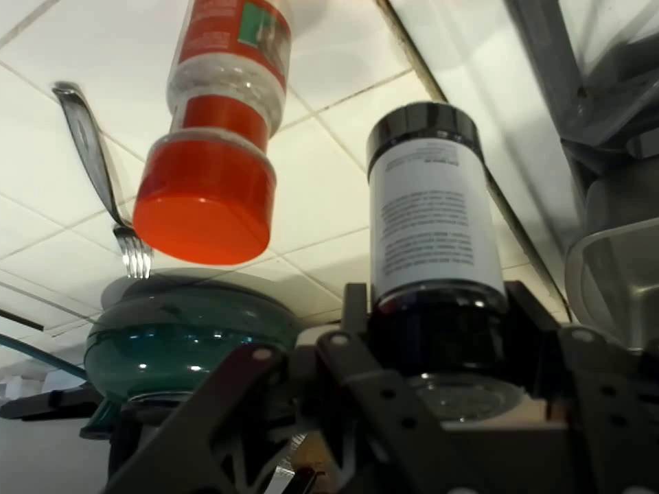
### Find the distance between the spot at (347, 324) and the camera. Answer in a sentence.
Seen from the camera, the spot at (347, 324) lies at a depth of 5.3 in.

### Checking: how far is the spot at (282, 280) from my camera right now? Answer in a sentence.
Relative to the camera, the spot at (282, 280) sits at a depth of 17.5 in.

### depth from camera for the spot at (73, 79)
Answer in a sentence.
From where the picture was taken, the spot at (73, 79) is about 10.3 in away.

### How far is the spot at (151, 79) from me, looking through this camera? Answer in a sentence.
The spot at (151, 79) has a depth from the camera of 10.2 in.

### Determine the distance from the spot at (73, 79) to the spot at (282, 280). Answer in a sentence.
The actual distance between the spot at (73, 79) and the spot at (282, 280) is close to 9.2 in.

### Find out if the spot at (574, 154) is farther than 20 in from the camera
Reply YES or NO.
NO.

